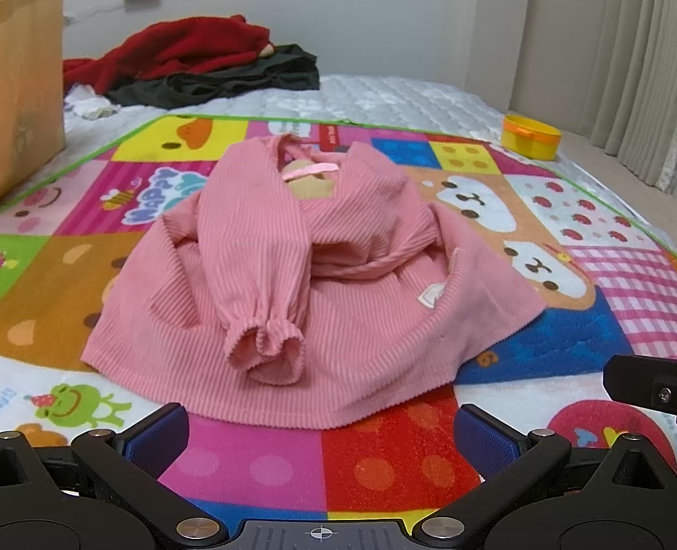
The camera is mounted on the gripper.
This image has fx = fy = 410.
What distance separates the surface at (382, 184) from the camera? 36.2cm
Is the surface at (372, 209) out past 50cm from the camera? No
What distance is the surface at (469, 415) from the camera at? 12.5cm
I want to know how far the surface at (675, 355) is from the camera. 30.0cm
